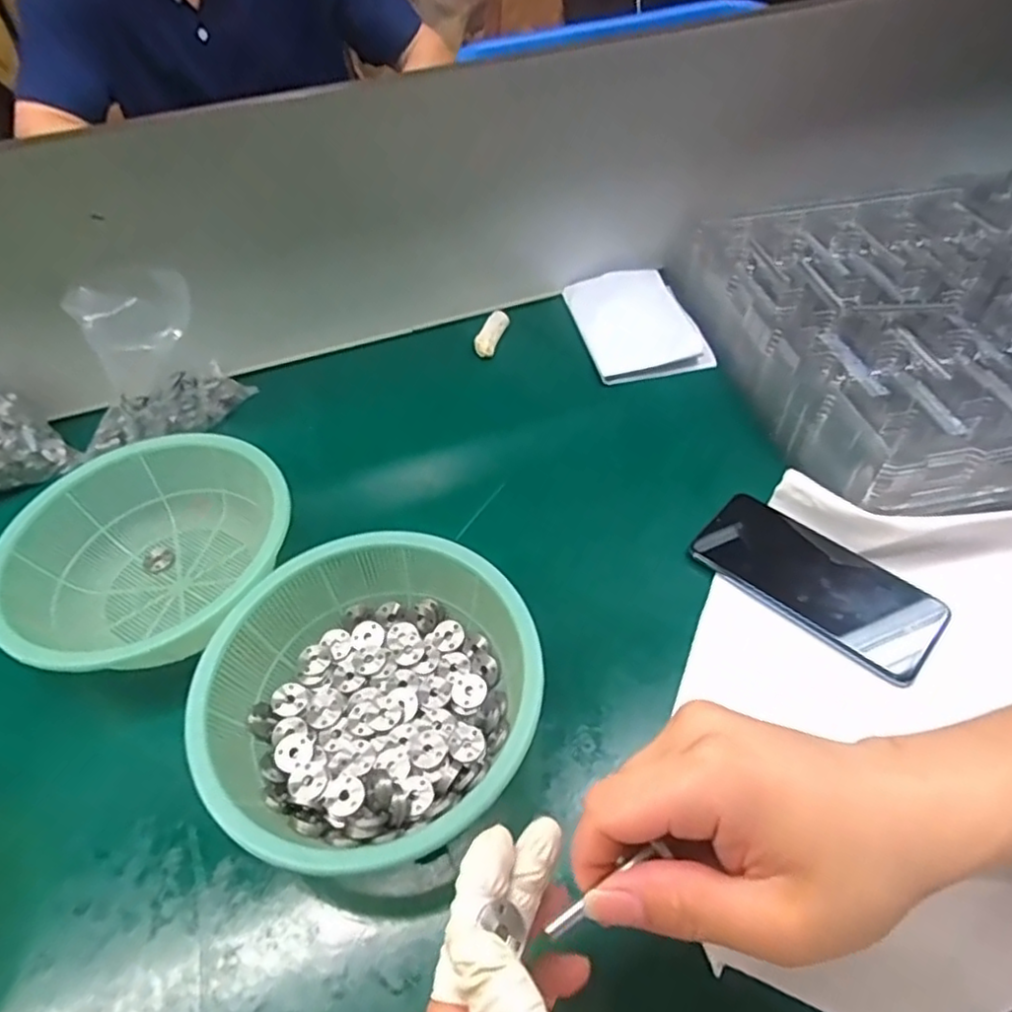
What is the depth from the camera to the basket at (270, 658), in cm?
37.8
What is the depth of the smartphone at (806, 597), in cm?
43.8
